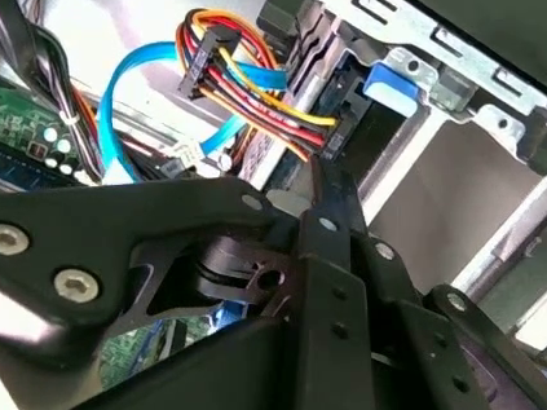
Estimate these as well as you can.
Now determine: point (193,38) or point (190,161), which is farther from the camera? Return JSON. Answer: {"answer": "point (190,161)"}
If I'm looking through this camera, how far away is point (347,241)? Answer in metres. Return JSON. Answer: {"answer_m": 0.118}
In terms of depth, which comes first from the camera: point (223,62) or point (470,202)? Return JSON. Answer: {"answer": "point (223,62)"}
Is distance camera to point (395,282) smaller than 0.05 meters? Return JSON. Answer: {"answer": false}
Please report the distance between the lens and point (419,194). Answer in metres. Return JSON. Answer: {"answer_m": 0.284}
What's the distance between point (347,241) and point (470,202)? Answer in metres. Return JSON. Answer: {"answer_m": 0.129}
